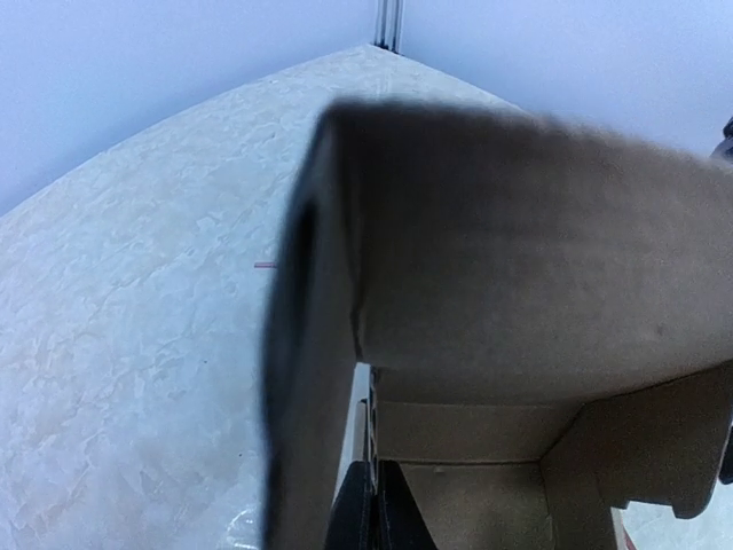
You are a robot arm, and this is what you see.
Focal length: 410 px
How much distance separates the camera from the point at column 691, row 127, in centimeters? 36.2
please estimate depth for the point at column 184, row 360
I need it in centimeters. 23.3
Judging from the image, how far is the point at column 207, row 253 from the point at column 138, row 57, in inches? 10.7
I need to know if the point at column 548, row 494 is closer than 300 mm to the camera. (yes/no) yes
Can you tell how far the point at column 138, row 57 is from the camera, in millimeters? 355
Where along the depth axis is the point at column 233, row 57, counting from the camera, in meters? 0.450
